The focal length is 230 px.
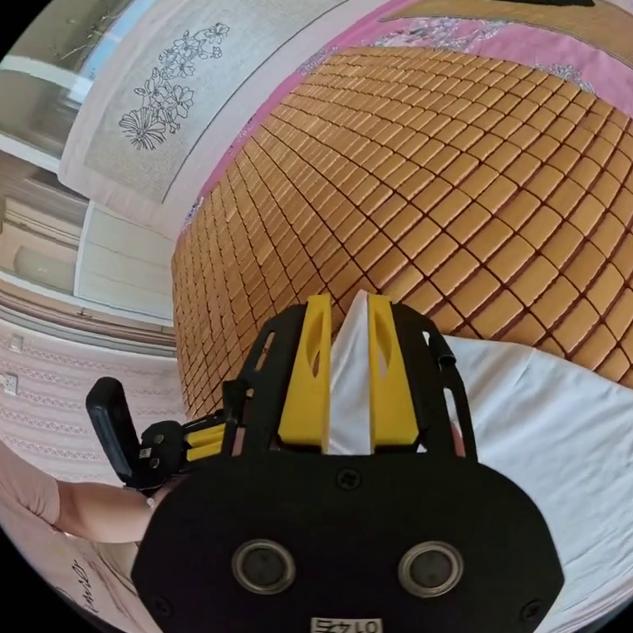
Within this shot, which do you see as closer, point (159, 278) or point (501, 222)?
point (501, 222)

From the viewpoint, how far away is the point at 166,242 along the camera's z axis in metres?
0.813

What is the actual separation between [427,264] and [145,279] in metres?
1.129

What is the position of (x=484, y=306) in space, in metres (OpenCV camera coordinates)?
(0.108, -0.005, 0.125)

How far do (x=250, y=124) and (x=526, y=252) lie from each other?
67.8 cm

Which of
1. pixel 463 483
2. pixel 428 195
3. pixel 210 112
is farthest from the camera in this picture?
pixel 210 112

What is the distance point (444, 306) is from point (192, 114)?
2.288 ft

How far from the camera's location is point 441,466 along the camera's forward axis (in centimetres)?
4.4

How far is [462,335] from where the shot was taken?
13.4 cm

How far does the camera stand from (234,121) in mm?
465

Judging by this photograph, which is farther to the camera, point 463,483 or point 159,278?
point 159,278

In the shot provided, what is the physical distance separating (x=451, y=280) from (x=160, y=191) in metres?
0.761

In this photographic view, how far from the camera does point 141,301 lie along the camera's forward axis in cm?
95.2

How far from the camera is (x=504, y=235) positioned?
0.119 metres

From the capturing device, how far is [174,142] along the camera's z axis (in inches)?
17.77

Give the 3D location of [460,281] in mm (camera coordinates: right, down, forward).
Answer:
(98, -23, 137)

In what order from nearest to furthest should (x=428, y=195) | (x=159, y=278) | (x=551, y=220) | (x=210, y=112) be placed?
(x=551, y=220), (x=428, y=195), (x=210, y=112), (x=159, y=278)

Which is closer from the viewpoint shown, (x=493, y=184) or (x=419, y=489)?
(x=419, y=489)

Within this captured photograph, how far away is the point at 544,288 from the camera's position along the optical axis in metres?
0.100

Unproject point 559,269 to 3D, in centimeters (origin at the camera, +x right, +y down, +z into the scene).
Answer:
(15.3, -2.7, 9.3)

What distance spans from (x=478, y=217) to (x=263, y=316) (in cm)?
23.9

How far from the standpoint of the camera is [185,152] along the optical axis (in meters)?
0.484

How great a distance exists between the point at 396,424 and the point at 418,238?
5.77 inches
